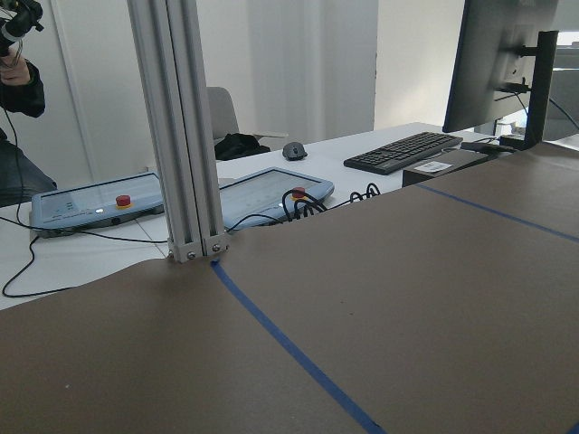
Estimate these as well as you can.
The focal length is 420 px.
Q: distance between point [300, 313] and point [171, 53] (metres)? Reply in plain English.

About 0.287 m apart.

Q: distance between point [455, 150] and point [479, 174] (metres)? Reply in plain English.

About 0.269 m apart.

Q: distance between point [486, 147] and point [336, 307] (metres)? Reply in plain English.

About 0.857 m apart.

Where along the depth axis is point [455, 150], counting from the camera (metres)? Reply in plain English.

1.010 m or so.

In this image, which is closer: point [486, 147] or point [300, 313]? Reply in plain English.

Point [300, 313] sits closer.

depth from camera for point [336, 307]
(in metres) Reply in plain English.

Somewhere near 0.415 m.

